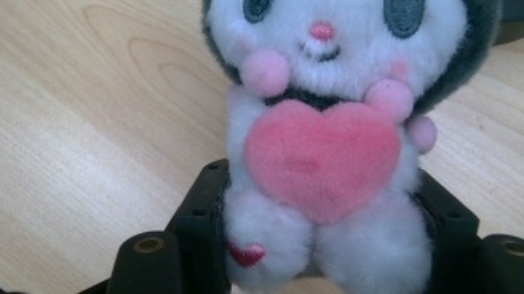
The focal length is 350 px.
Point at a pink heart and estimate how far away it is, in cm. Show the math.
Location: (321, 155)
Opposite edges: (264, 116), (382, 187)
Apparent span = √((382 - 264)² + (187 - 116)²) = 138 px
Actual span ≈ 2.8 cm
Depth = focal length × actual span / apparent span = 350 × 2.8 / 138 = 7.1 cm
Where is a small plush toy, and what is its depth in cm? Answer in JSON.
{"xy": [345, 55], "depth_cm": 6.8}
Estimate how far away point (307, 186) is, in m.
0.070
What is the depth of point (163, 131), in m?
0.178
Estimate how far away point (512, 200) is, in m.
0.179
